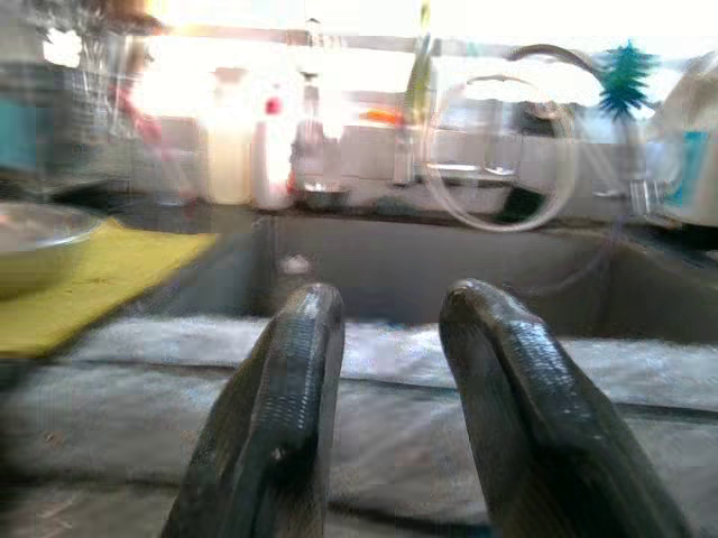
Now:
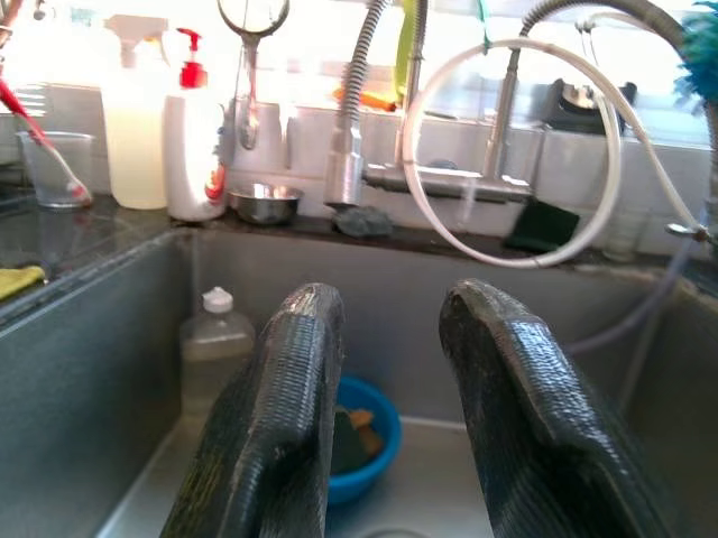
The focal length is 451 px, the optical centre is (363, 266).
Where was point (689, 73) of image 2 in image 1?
[608, 96]
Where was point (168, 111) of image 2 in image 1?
[254, 132]
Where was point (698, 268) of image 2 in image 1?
[631, 227]
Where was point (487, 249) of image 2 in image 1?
[482, 220]
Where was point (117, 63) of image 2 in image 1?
[211, 100]
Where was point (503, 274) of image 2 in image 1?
[495, 237]
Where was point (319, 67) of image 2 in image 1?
[358, 96]
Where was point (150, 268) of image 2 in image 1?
[257, 241]
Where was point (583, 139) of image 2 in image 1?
[548, 141]
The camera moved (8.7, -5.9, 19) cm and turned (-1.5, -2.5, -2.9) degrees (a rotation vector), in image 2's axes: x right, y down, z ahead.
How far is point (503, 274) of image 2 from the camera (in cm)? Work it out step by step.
Same point in image 1: (495, 237)
Lens distortion: small
With the camera's turn undone = (495, 237) rotated by (1.5, 2.5, 2.9) degrees = (519, 232)
Disparity in y = 232 - 274 = -42 px
Pixels from centre = 232 - 266 = -34 px
Depth = (focal length * move down - pixels from centre * move ahead) / disparity = (451 * (-5.9) - (-34) * 19) / (-42) = (-2660.9 - (-646)) / (-42) = -2014.9 / (-42) = 48.0 cm
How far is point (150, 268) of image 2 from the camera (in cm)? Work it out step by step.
Same point in image 1: (257, 241)
Lens distortion: small
With the camera's turn undone = (257, 241) rotated by (1.5, 2.5, 2.9) degrees = (279, 225)
Disparity in x = 279 - 150 = 129 px
Pixels from centre = 279 - 363 = -84 px
Depth = (focal length * move right - pixels from centre * move ahead) / disparity = (451 * 8.7 - (-84) * 19) / 129 = (3923.7 - (-1596)) / 129 = 5519.7 / 129 = 42.8 cm
